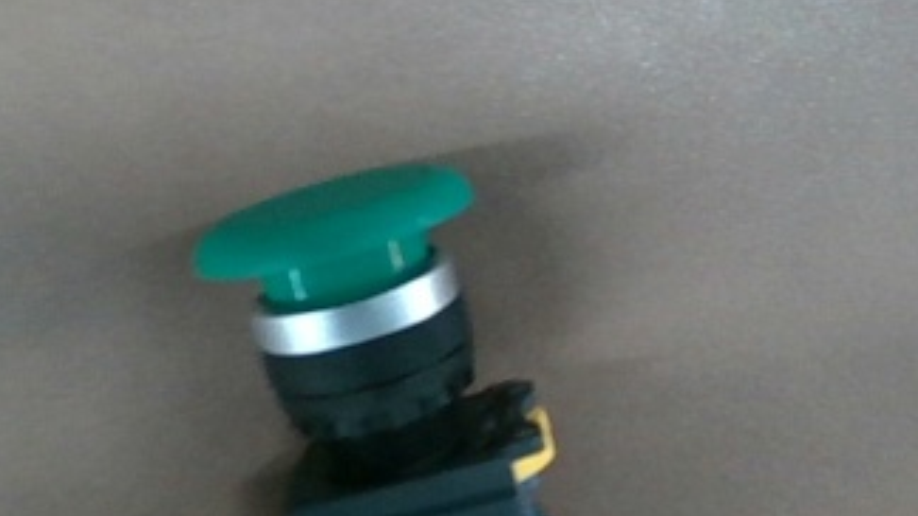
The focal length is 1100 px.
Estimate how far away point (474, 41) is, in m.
0.170
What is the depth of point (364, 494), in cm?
15.2
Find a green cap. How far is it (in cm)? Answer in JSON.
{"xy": [341, 239], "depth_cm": 14.8}
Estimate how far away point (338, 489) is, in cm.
15.4
